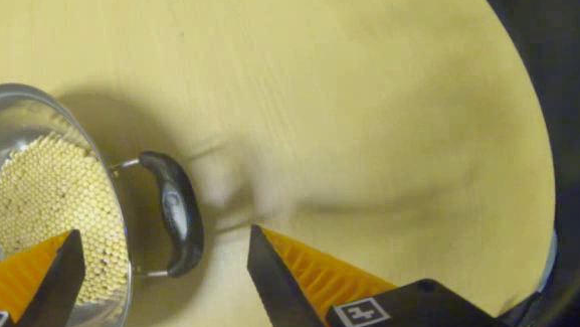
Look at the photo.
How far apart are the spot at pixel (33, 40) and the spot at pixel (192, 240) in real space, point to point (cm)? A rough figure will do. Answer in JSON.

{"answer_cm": 32}

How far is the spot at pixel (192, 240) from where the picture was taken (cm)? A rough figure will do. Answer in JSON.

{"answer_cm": 16}

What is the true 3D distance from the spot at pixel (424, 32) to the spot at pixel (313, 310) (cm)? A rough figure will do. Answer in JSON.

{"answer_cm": 23}

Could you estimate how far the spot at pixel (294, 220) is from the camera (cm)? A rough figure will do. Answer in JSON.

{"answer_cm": 22}

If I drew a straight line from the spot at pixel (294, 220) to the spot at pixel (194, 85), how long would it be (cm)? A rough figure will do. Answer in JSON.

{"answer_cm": 14}

